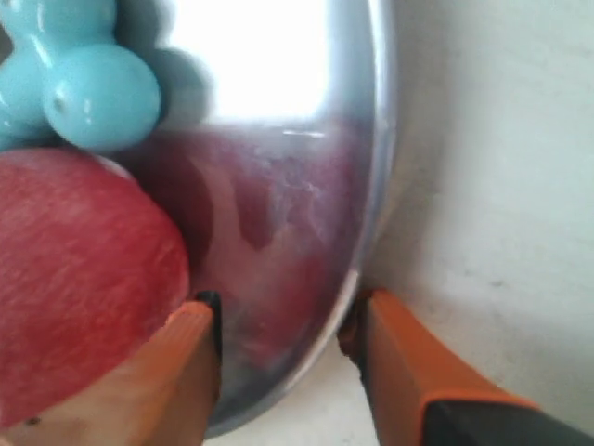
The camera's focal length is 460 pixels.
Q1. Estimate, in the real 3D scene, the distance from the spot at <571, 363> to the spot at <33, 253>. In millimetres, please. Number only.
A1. 132

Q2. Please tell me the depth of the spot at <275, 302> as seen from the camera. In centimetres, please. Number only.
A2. 13.9

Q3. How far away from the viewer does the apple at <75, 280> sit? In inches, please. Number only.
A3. 4.3

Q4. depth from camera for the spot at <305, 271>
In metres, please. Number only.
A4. 0.132

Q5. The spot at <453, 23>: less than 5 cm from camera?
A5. no

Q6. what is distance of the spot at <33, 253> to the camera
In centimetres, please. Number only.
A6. 10.6

